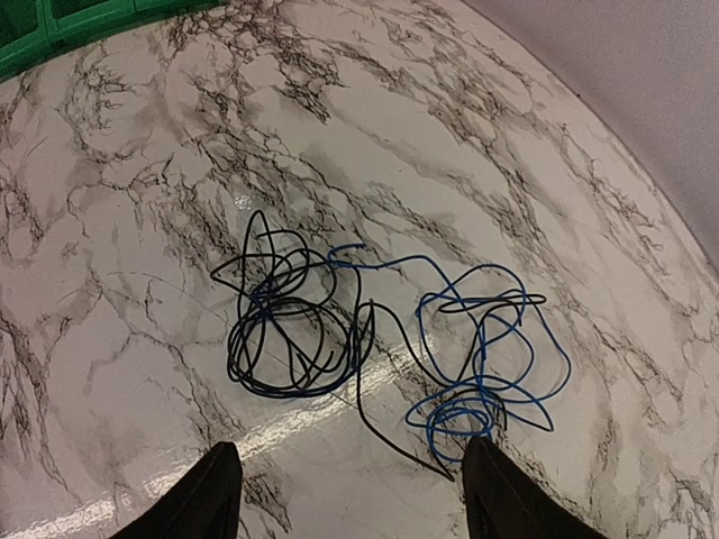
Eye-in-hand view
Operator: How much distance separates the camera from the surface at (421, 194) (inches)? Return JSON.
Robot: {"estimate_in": 11.7}
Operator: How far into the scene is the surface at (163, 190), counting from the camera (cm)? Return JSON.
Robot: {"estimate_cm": 27.6}
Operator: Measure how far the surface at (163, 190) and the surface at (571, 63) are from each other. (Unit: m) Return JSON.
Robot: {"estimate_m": 0.496}
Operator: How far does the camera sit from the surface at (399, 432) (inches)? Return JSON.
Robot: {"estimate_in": 8.6}
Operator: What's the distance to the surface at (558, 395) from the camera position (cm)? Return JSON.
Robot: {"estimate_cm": 23.7}
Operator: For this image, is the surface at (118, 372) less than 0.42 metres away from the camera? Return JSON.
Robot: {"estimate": true}
